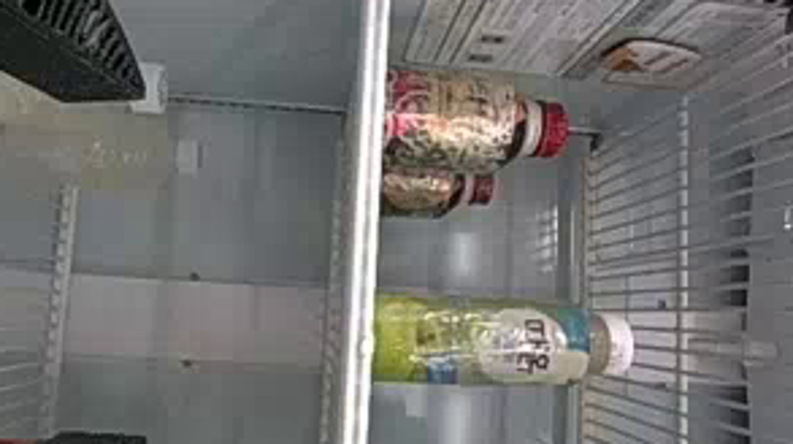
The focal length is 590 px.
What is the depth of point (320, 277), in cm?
64.2
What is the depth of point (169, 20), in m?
0.459
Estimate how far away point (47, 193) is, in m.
0.602
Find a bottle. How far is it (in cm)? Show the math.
Location: (453, 339)
Edges: (503, 301), (503, 383)
Apparent size = 383 - 301 = 82 px
Actual size ~ 5.0 cm
Distance = focal length * actual size / apparent size = 590 * 5.0 / 82 = 36.0 cm
